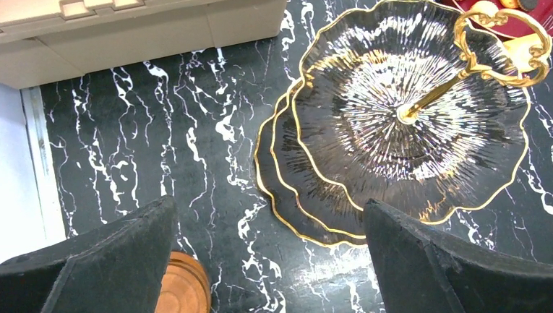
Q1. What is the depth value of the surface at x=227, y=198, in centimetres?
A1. ~46.1 centimetres

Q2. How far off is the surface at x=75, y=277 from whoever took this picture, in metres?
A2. ~0.072 metres

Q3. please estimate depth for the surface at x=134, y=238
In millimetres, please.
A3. ~102 millimetres

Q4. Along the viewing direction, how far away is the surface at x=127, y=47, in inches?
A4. ~16.7 inches

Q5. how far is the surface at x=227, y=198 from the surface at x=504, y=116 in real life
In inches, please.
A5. ~13.7 inches

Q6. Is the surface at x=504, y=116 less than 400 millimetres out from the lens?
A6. yes

